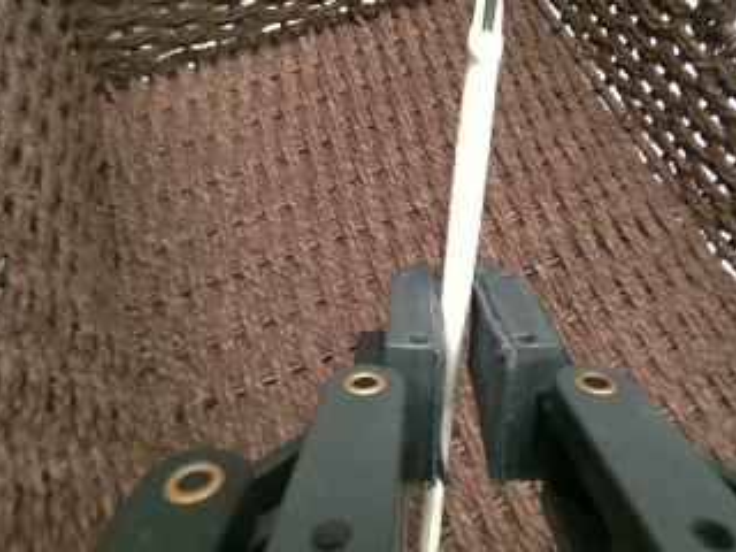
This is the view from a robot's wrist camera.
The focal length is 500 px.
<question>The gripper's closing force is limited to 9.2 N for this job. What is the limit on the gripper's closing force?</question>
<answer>9.2 N</answer>
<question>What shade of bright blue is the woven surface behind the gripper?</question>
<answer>It isn't blue; it's brown</answer>
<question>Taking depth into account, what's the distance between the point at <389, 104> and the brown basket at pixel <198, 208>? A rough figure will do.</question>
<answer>~107 millimeters</answer>
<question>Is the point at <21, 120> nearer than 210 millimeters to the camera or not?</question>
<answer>Yes</answer>
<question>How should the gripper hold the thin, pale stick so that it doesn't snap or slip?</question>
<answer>Gently but firmly, without bending it</answer>
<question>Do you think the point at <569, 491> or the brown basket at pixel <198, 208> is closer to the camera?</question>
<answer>The point at <569, 491></answer>
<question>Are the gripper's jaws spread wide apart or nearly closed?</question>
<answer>Nearly closed</answer>
